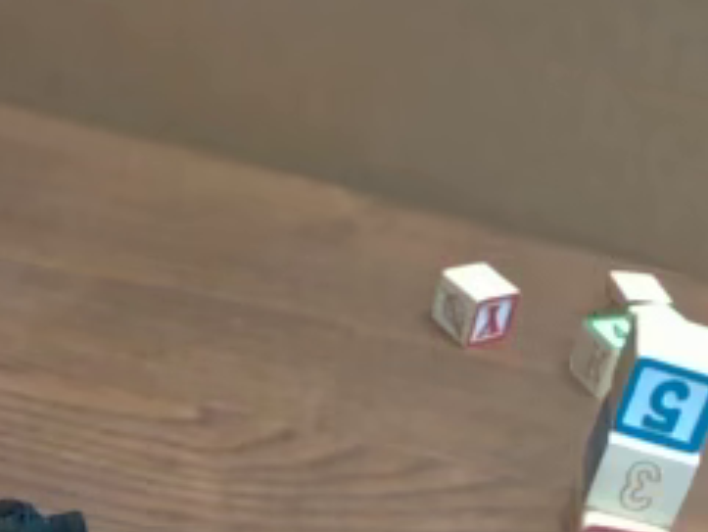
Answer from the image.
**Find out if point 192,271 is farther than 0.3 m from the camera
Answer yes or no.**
yes

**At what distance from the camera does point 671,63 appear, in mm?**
The camera is 573 mm from point 671,63.

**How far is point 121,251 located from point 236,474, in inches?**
6.9 in or so.

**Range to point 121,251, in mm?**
I'd estimate 519 mm.

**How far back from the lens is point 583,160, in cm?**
61.4 cm or so.

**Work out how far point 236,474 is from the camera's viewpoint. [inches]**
About 15.2 in.

